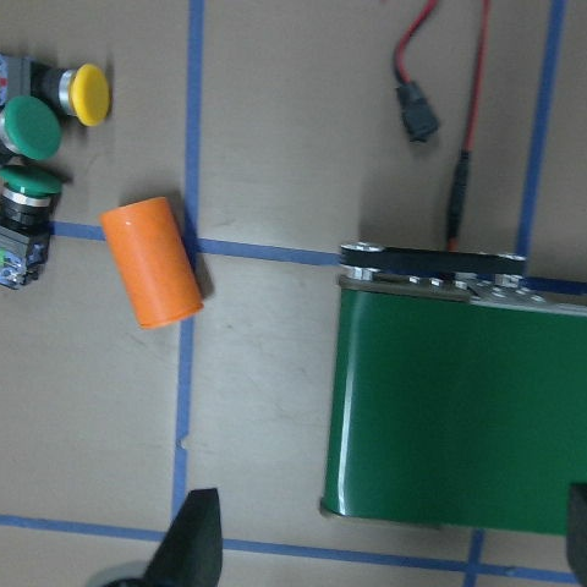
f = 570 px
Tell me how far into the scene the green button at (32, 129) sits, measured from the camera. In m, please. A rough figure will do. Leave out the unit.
0.35
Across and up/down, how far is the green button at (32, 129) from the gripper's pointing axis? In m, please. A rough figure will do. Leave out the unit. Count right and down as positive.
-0.21, -0.14
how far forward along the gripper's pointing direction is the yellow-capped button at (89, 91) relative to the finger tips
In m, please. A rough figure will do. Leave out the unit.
0.22
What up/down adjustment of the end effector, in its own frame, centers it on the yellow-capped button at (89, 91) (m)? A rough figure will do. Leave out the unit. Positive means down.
-0.17
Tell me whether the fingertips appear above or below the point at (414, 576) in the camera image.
above
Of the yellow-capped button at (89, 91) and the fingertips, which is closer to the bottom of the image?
the fingertips
